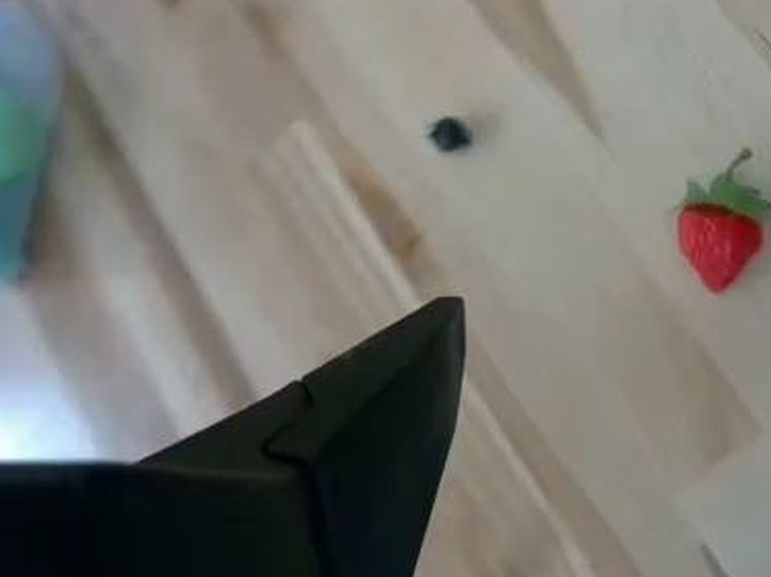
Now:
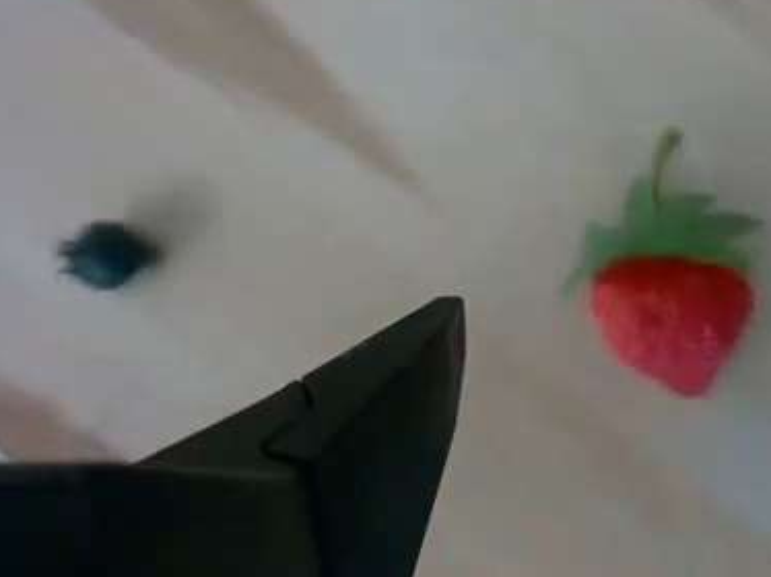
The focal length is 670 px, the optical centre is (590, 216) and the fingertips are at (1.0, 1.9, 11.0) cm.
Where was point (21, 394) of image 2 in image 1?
[385, 190]
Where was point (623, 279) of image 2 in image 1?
[697, 211]
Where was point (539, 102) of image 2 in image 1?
[681, 112]
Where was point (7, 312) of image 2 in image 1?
[391, 148]
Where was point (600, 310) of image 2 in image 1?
[680, 224]
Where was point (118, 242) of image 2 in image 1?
[457, 128]
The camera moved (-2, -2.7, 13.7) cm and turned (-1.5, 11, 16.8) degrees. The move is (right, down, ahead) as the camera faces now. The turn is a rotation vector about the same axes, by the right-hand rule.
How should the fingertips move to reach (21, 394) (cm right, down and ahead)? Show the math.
Same point in image 1: (385, 190)
Lens distortion: small
Without the rotation = (385, 190) rotated by (1.5, -11, -16.8) degrees = (234, 255)
Parallax in x = 234 - 21 = 213 px
Pixels from centre = 234 - 590 = -356 px
Depth = (focal length · move right - pixels from centre · move ahead) / parallax = (670 · (-2) - (-356) · 13.7) / 213 = (-1340 - (-4877.2)) / 213 = 3537.2 / 213 = 16.6 cm
Right of the camera ≈ -14.3 cm
Down from the camera ≈ 4.5 cm
From the fingertips = (right, down, depth) - fingertips = (-14.3, 4.5, 16.6) - (1.0, 1.9, 11.0) = (-15.3, 2.6, 5.6) cm
Would the fingertips close on that exact spot? no
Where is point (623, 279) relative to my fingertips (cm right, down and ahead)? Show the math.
Same point in image 1: (697, 211)
Lens distortion: small
Without the rotation = (697, 211) rotated by (1.5, -11, -16.8) degrees = (561, 182)
Parallax in y = 182 - 279 = -97 px
Pixels from centre = 182 - 216 = -34 px
Depth = (focal length · move down - pixels from centre · move ahead) / parallax = (670 · (-2.7) - (-34) · 13.7) / (-97) = (-1809 - (-465.8)) / (-97) = -1343.2 / (-97) = 13.8 cm
Right of the camera = (x - centre x) · depth / focal length = (623 - 590) · 13.8 / 670 = 0.7 cm
Down from the camera = (y - centre y) · depth / focal length = (279 - 216) · 13.8 / 670 = 1.3 cm
From the fingertips = (right, down, depth) - fingertips = (0.7, 1.3, 13.8) - (1.0, 1.9, 11.0) = (-0.3, -0.6, 2.8) cm
Would the fingertips close on that exact spot? no
